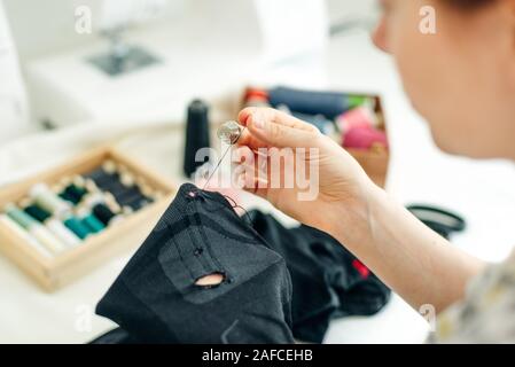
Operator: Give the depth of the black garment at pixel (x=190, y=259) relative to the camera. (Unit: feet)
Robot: About 3 ft.
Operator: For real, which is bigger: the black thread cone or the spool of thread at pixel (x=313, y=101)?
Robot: The spool of thread wins.
